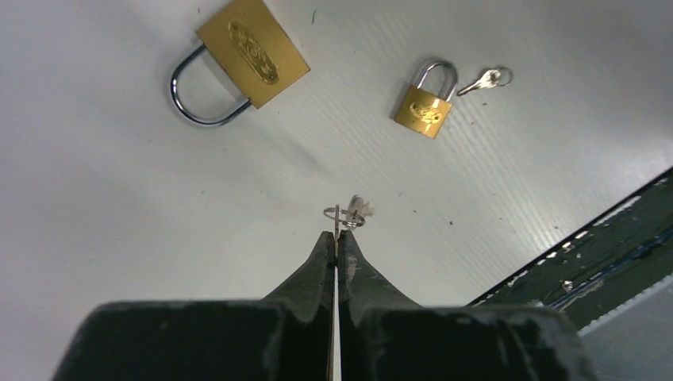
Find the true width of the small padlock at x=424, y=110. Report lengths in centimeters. 3.7 cm.
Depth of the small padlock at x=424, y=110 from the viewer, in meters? 0.269 m.
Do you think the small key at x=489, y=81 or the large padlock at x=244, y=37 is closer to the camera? The large padlock.
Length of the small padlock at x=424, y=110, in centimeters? 5.9 cm.
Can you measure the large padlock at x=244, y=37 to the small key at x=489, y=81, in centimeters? 19.0 cm.
